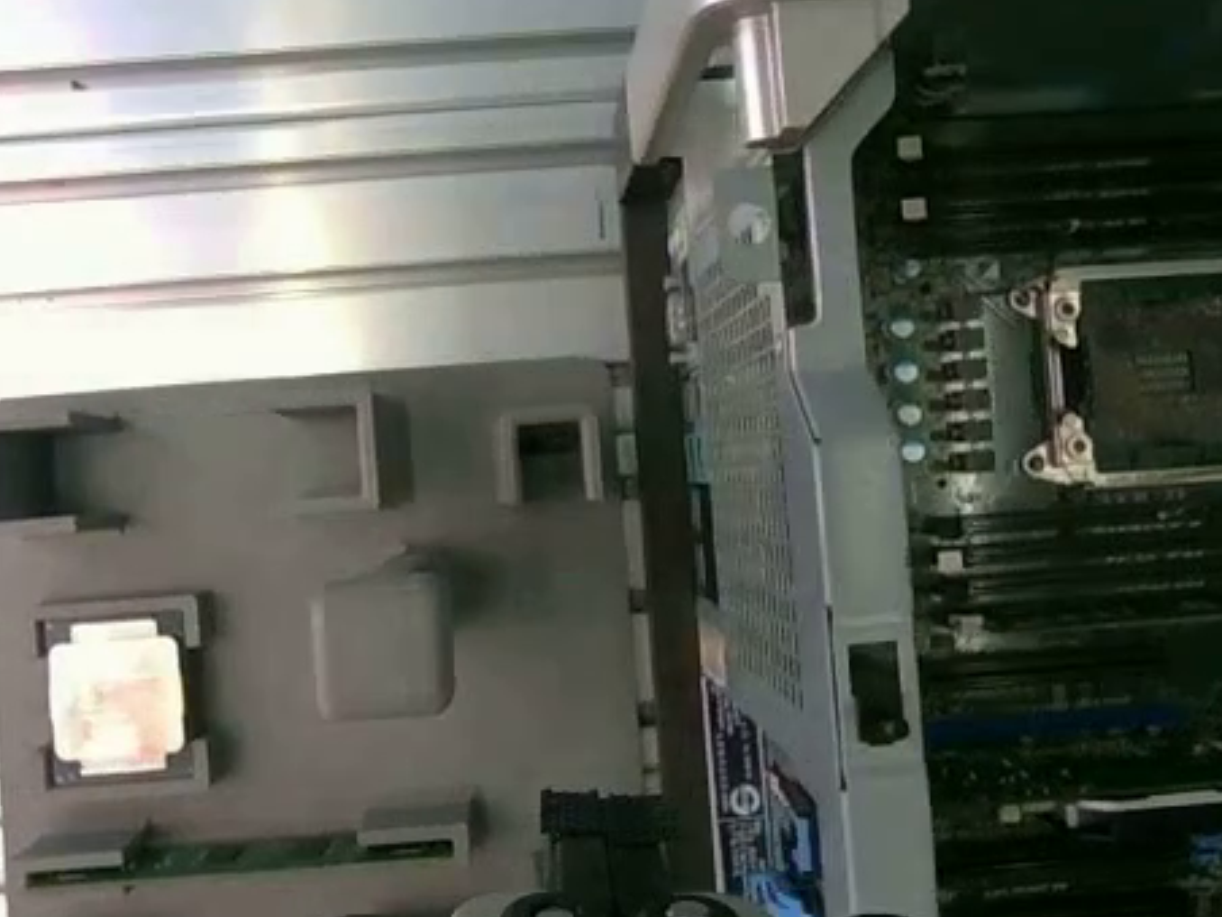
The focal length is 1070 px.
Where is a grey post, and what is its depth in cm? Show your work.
Position in the image: (387, 647)
Edge pixels: (380, 572), (386, 718)
Apparent size = √((386 − 380)² + (718 − 572)²) = 146 px
Physical size ≈ 3.1 cm
Distance = focal length × physical size / apparent size = 1070 × 3.1 / 146 = 22.7 cm
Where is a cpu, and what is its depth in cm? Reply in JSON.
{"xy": [120, 704], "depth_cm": 34.6}
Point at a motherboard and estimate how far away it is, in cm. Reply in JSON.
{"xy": [1139, 661], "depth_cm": 35.9}
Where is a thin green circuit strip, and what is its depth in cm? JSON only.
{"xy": [244, 856], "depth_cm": 35.0}
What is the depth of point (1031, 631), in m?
0.36
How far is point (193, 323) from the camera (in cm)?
37.2
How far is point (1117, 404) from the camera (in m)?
0.36
